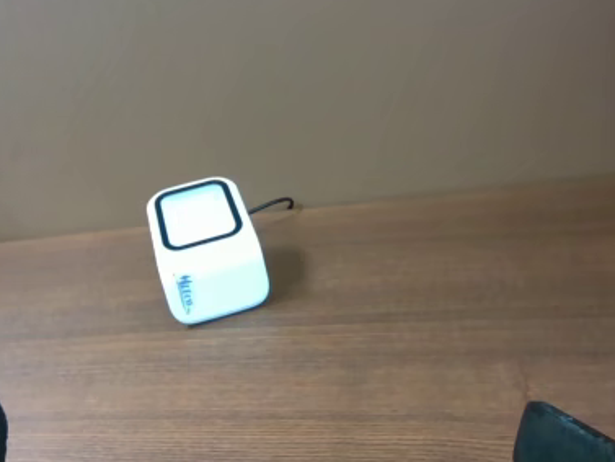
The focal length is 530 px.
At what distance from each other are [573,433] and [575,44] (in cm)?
53.3

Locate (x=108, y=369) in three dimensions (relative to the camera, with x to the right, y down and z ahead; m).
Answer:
(-0.163, 0.114, 0.420)

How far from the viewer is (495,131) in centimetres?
57.4

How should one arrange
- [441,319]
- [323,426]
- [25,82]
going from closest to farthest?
[323,426] → [441,319] → [25,82]

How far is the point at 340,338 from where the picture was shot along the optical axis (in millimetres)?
414

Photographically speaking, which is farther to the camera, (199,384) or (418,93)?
(418,93)

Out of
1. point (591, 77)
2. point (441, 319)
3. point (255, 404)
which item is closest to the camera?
point (255, 404)

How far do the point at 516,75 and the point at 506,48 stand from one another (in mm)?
30

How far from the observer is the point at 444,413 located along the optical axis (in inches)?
13.13

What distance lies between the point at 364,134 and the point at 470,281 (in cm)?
21.2

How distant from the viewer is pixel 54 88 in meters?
0.592

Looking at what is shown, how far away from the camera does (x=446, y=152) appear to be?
59.1 centimetres

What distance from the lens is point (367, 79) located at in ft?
1.831

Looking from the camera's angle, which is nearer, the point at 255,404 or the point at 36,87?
the point at 255,404

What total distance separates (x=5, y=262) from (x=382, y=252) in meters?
0.474

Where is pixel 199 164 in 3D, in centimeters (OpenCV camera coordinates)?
(-12.9, -8.0, 62.4)

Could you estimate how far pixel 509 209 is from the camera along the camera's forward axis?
557 mm

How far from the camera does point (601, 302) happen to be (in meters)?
0.407

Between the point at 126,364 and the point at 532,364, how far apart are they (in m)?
0.302

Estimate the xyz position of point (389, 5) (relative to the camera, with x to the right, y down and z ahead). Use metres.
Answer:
(0.078, -0.218, 0.520)

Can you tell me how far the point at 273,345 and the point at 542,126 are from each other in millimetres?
366

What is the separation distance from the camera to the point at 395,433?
1.067 ft

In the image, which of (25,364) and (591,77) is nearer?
(25,364)
